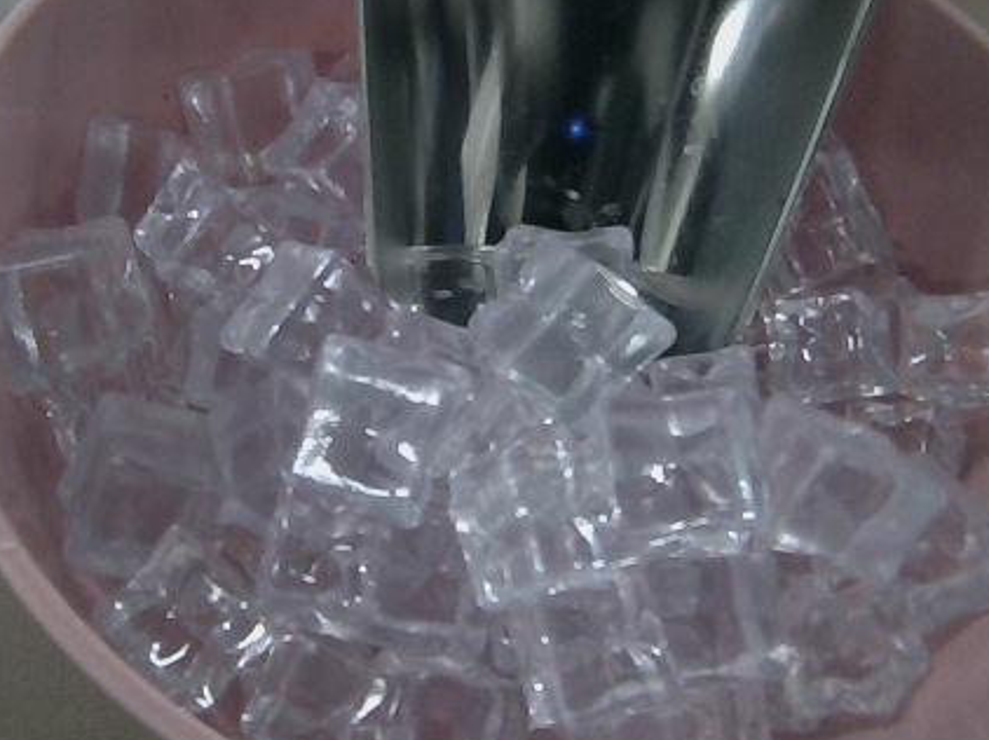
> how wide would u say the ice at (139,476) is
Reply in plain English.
That'd be about 1.0 inches.
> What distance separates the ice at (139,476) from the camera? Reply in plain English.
That's 6.9 inches.
